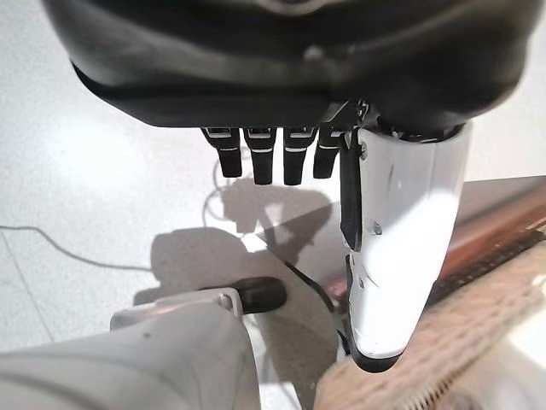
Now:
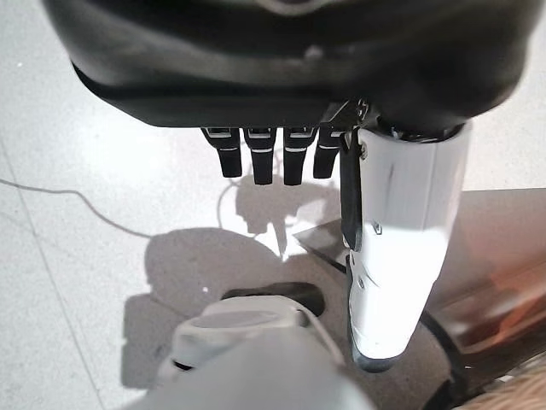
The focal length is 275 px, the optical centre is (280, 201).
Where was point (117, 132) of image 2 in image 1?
[84, 147]
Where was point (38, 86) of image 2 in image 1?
[3, 106]
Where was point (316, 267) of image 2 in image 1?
[279, 263]
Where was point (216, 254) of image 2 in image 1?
[185, 256]
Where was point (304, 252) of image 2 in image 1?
[267, 249]
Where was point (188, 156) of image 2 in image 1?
[155, 167]
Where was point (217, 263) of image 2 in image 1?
[187, 265]
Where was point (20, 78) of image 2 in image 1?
out of view
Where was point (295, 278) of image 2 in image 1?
[260, 274]
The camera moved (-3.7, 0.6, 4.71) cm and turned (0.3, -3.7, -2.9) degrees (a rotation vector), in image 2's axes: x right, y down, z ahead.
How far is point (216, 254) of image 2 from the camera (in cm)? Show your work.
In image 1: (185, 256)
Lens distortion: small
Without the rotation = (185, 256) rotated by (-0.3, 3.7, 2.9) degrees = (202, 252)
Shift in x = 202 - 216 = -14 px
Pixels from centre = 202 - 280 = -78 px
Depth = (focal length × move right - pixels from centre × move ahead) / shift = (275 × (-3.7) - (-78) × 4.71) / (-14) = (-1017.5 - (-367.38)) / (-14) = -650.12 / (-14) = 46.4 cm
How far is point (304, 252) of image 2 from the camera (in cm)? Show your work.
In image 1: (267, 249)
Lens distortion: small
Without the rotation = (267, 249) rotated by (-0.3, 3.7, 2.9) degrees = (282, 250)
Shift in x = 282 - 304 = -22 px
Pixels from centre = 282 - 280 = 2 px
Depth = (focal length × move right - pixels from centre × move ahead) / shift = (275 × (-3.7) - 2 × 4.71) / (-22) = (-1017.5 - 9.42) / (-22) = -1026.92 / (-22) = 46.7 cm
